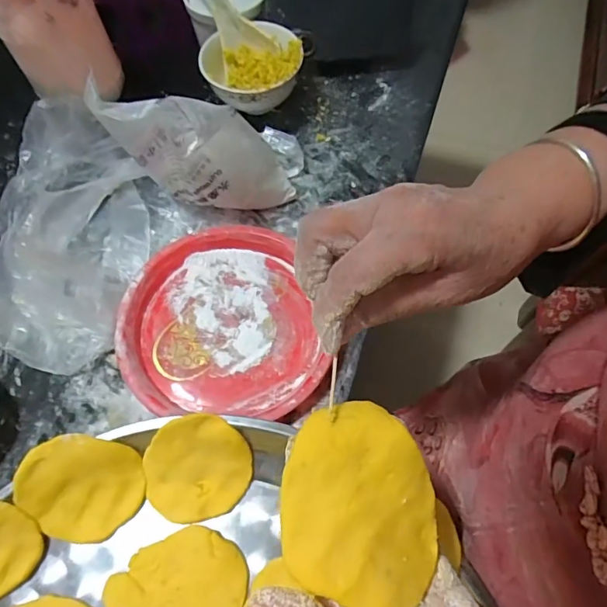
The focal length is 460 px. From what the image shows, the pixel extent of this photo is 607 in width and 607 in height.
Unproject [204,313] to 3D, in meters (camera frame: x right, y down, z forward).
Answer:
(-0.093, 0.009, 0.432)

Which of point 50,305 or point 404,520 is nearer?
point 404,520

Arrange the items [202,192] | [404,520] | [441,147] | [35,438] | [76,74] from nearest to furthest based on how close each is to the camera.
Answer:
[404,520] < [35,438] < [202,192] < [76,74] < [441,147]

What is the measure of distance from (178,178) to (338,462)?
326 mm

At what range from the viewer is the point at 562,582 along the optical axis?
0.25 metres

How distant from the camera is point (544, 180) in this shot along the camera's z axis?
23.3cm

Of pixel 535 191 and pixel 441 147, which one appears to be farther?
pixel 441 147

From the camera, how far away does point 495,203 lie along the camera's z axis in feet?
0.73

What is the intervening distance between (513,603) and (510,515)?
0.06 m

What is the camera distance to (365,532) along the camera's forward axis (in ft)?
0.71

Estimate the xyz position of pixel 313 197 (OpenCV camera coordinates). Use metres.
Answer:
(0.011, -0.114, 0.497)

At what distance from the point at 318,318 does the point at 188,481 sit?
22.4 centimetres

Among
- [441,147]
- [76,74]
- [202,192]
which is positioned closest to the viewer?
[202,192]

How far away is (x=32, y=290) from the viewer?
391 millimetres

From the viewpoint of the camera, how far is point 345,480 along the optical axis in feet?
0.72

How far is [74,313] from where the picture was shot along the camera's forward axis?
41.4 centimetres

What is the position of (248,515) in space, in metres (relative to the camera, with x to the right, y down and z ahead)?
(-0.043, 0.165, 0.360)

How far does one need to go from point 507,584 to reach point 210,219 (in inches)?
15.65

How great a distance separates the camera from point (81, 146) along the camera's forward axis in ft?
1.54

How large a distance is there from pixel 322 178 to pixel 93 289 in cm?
26.1

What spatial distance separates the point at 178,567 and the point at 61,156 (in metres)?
0.39

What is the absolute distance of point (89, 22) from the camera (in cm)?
50.3

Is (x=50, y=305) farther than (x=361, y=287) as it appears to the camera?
Yes
